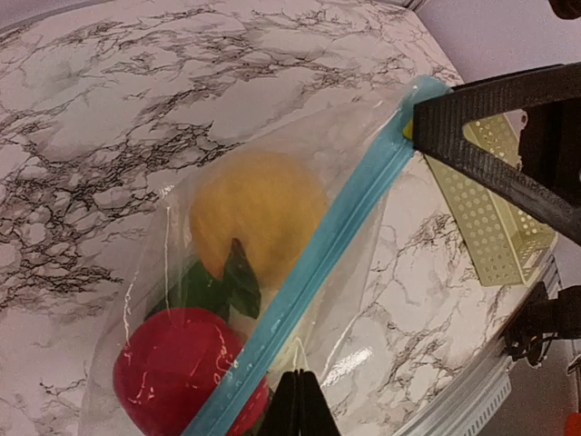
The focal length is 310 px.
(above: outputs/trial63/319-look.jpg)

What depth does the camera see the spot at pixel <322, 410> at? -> Approximately 0.068 meters.
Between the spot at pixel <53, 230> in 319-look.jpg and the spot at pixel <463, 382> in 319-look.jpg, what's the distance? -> Approximately 0.542 meters.
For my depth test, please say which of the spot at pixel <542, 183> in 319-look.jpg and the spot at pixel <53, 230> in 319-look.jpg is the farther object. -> The spot at pixel <53, 230> in 319-look.jpg.
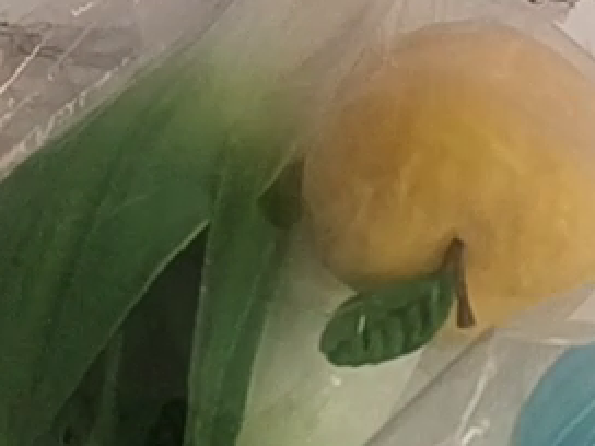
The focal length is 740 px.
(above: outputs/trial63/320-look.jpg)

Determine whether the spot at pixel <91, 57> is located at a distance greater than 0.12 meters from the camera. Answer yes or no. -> Yes.
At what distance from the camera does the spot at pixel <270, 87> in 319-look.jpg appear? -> Approximately 0.373 meters.
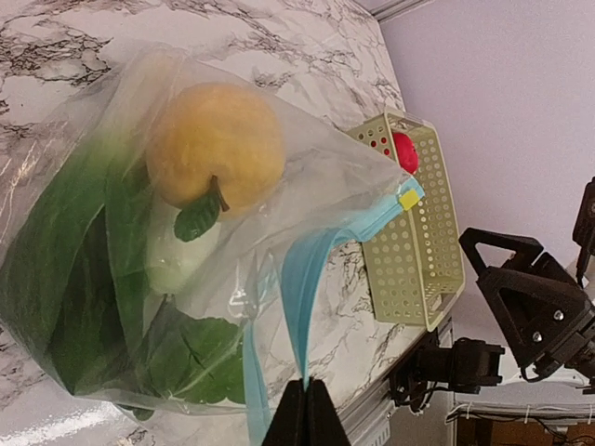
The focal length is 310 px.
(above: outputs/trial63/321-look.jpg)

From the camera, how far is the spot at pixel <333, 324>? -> Approximately 0.358 meters.
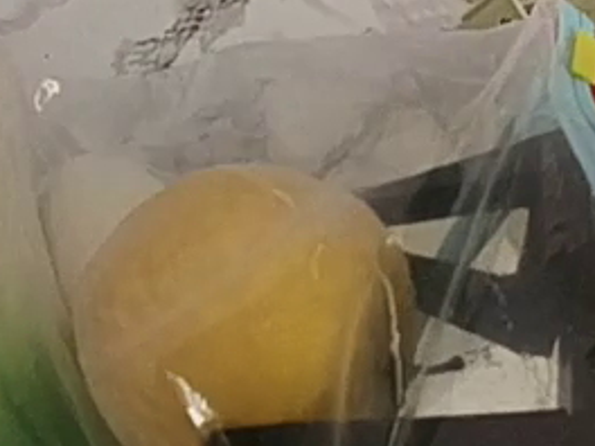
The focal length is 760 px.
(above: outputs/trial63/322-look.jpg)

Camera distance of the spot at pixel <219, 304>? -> Approximately 0.140 meters.
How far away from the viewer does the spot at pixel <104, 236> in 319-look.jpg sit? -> Approximately 0.255 meters.
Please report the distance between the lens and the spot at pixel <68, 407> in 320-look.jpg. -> Approximately 0.170 meters.
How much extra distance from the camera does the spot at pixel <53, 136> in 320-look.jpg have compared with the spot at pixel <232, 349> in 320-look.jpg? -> Approximately 0.030 meters.
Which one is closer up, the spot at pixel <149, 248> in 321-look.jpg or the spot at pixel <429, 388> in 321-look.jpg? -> The spot at pixel <149, 248> in 321-look.jpg.
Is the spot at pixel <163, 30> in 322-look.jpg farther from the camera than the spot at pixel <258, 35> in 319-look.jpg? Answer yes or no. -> No.
